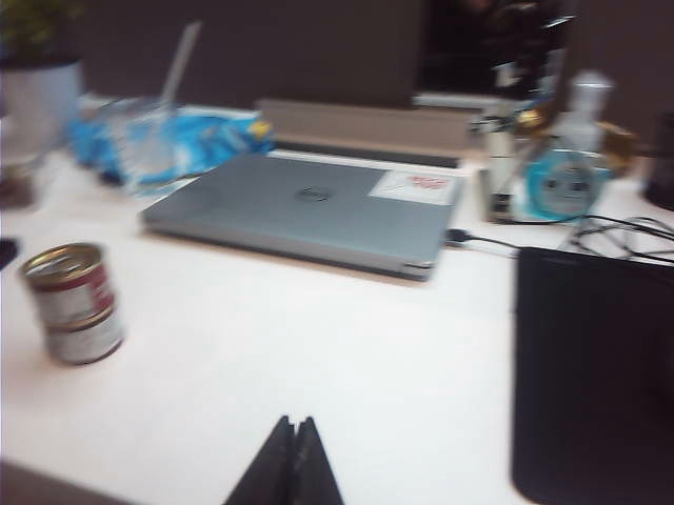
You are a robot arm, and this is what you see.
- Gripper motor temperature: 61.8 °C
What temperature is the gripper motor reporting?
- The gripper motor is reporting 61.8 °C.
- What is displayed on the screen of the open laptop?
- Nothing; the laptop is closed.
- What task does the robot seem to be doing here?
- Unclear; perhaps reaching for something on the desk.
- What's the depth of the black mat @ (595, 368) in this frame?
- From the viewpoint of this photo, the black mat @ (595, 368) is 339 millimeters away.
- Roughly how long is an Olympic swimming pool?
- An Olympic swimming pool is 50 metres long.
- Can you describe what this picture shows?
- A white desk holds a closed laptop, two stacked cans, a black mat and a pump bottle of blue liquid, with a dark gripper tip at the bottom edge.
